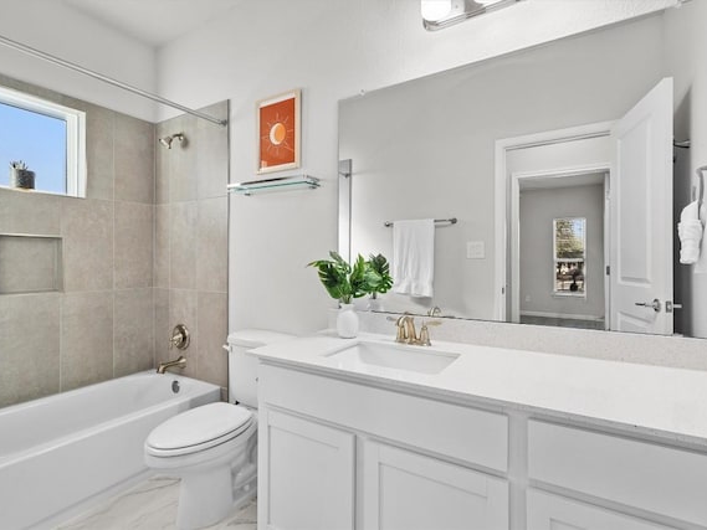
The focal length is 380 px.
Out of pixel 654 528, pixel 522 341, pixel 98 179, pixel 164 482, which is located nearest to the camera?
pixel 654 528

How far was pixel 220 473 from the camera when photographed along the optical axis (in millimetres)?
1672

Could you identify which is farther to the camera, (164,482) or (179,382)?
(179,382)

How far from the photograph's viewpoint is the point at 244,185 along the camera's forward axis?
2087mm

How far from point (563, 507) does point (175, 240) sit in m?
2.50

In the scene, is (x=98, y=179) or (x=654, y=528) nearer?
(x=654, y=528)

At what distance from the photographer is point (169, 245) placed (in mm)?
2607

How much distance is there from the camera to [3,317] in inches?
77.5

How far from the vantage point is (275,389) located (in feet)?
4.39

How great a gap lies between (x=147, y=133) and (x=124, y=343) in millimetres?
1464

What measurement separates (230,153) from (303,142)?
576mm

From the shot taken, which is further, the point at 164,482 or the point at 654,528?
the point at 164,482

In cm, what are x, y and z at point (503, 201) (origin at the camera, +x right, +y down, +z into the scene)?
(58, -25, 149)

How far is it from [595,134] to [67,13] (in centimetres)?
285

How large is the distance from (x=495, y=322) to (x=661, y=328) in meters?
0.51

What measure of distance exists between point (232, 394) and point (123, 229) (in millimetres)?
1372

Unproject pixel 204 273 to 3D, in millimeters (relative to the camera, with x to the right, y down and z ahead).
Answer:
(-963, 56, 2430)

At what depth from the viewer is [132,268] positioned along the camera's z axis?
2.56 meters

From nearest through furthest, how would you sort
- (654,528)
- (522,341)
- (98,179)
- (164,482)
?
(654,528) < (522,341) < (164,482) < (98,179)

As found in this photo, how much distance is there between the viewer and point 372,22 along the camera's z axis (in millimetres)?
1770

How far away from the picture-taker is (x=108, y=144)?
2.42 metres

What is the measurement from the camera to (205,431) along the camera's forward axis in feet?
5.21

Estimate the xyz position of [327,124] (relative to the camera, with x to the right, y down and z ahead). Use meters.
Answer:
(-0.13, -0.71, 1.92)
